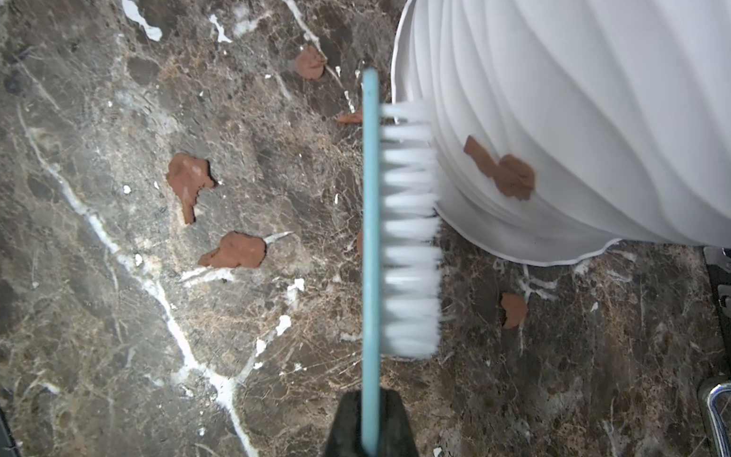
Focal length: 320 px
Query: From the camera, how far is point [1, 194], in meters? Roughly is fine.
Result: 0.18
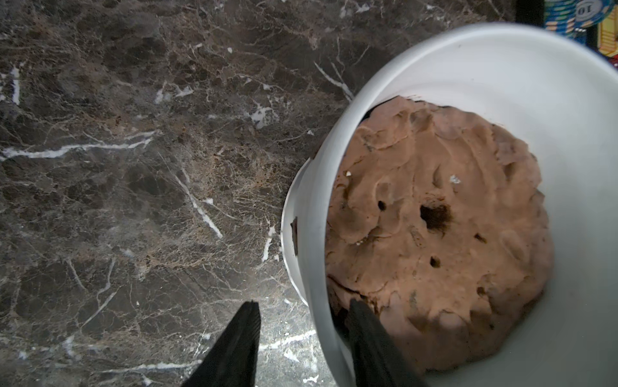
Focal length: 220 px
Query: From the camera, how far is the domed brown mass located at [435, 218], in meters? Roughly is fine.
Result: 0.15
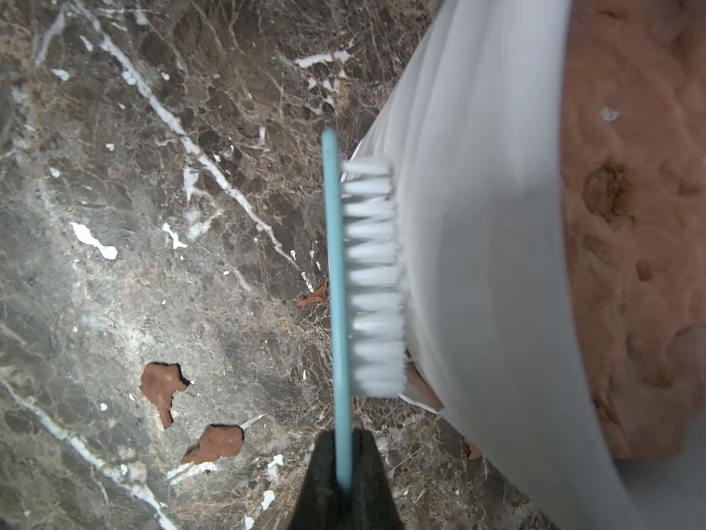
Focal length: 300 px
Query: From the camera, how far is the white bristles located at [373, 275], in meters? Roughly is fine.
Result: 0.08
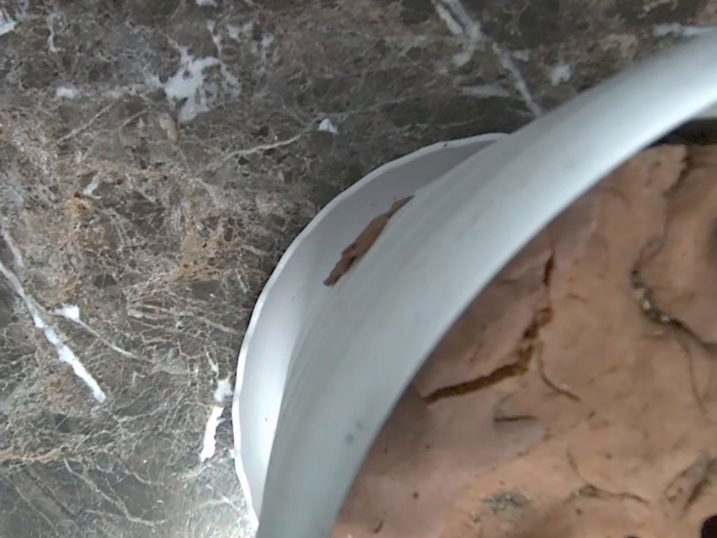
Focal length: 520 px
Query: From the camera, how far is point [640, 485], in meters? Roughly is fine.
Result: 0.11
